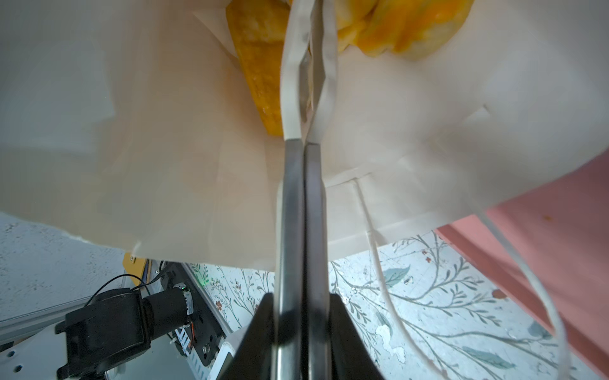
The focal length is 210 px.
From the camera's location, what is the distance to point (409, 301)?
7.26 inches

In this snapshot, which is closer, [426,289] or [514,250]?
[514,250]

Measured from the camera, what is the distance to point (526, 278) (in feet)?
0.466

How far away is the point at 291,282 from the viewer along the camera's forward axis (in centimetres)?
7.1

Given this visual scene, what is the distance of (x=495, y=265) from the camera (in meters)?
0.150

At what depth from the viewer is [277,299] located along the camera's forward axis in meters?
0.070

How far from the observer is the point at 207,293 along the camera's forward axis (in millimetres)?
363

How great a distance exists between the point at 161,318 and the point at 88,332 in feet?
0.258

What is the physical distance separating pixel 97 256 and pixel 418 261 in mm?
727

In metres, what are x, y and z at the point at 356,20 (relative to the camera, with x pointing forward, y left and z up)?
(0.140, -0.036, 0.102)

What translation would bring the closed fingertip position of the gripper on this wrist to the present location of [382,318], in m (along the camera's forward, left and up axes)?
(0.103, -0.075, -0.065)

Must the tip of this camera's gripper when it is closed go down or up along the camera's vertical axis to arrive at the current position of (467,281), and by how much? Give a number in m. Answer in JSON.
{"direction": "down", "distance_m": 0.019}

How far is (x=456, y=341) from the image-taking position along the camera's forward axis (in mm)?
164

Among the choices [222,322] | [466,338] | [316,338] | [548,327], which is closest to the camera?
[316,338]

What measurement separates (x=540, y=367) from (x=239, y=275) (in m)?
0.306

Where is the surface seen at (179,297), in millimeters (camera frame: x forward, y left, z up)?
(351, 204, -174)

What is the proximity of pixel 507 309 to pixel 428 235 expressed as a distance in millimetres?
64

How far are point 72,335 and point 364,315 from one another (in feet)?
1.131

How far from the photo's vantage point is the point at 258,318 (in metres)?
0.068

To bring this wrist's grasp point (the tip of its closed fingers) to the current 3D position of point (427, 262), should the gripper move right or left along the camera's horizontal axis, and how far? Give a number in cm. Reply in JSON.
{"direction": "right", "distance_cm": 10.6}

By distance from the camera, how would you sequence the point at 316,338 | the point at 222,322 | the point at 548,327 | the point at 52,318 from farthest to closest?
the point at 52,318 > the point at 222,322 > the point at 548,327 > the point at 316,338

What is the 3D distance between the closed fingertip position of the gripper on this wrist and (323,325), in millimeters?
27

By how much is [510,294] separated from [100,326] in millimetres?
425

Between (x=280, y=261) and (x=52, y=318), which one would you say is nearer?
(x=280, y=261)

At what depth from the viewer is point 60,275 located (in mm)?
501

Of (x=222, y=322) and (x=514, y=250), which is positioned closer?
(x=514, y=250)

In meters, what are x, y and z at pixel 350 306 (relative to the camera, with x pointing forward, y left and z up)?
(0.215, -0.049, -0.115)
